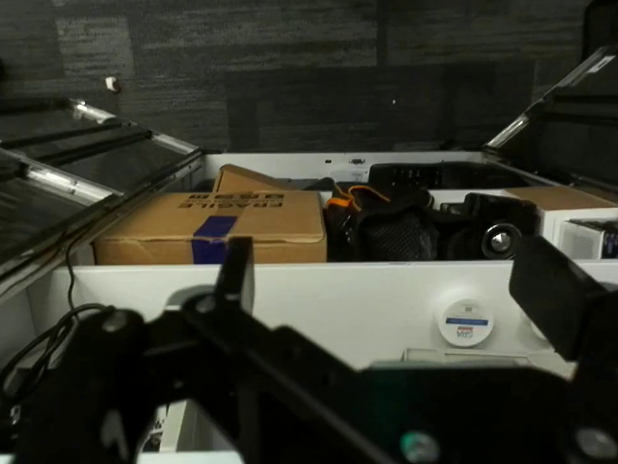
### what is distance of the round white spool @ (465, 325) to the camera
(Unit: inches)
21.8 in.

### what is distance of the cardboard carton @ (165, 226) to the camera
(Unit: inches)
26.3 in.

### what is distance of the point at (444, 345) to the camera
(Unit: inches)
22.7 in.

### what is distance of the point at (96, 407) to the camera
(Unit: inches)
3.2 in.

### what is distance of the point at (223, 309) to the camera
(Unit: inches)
4.4 in.

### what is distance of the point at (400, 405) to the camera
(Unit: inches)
2.9 in.

